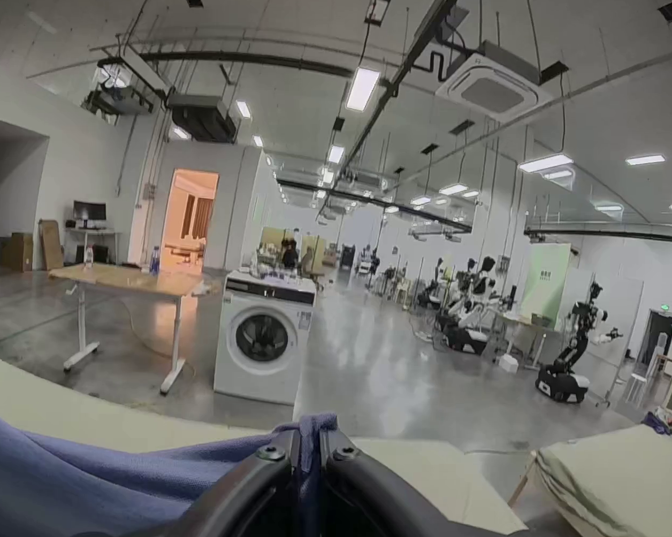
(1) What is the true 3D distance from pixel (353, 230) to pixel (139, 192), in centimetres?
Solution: approx 528.3 cm
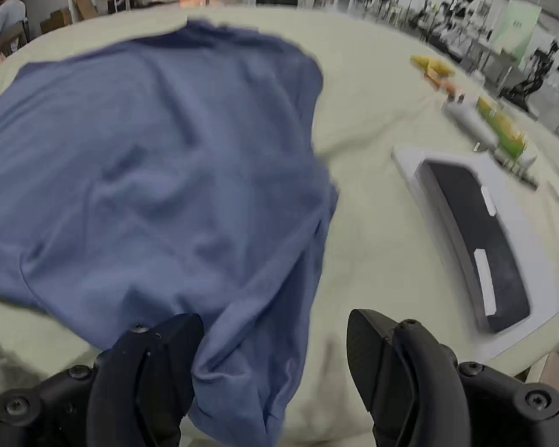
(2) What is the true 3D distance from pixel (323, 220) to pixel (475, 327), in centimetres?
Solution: approx 14.8 cm
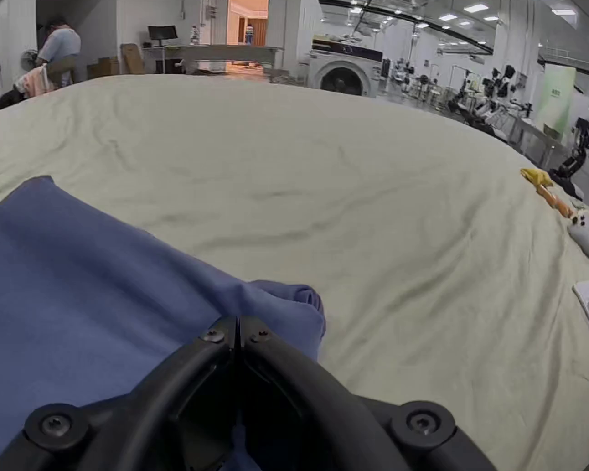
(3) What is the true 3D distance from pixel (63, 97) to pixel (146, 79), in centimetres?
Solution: approx 34.9 cm
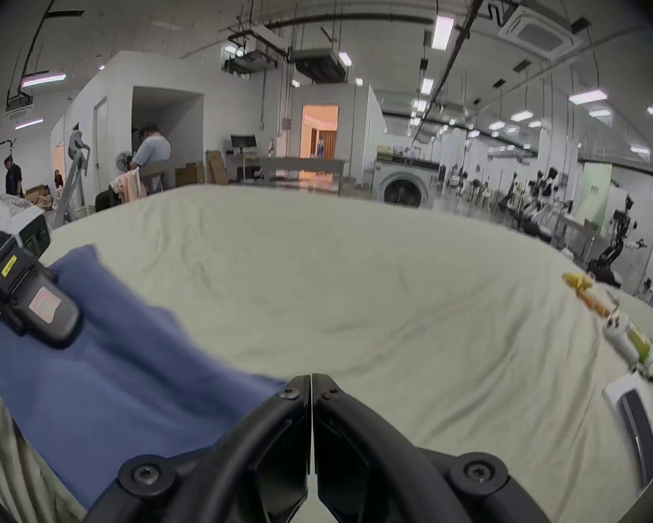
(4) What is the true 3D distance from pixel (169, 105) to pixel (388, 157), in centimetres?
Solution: approx 591.4 cm
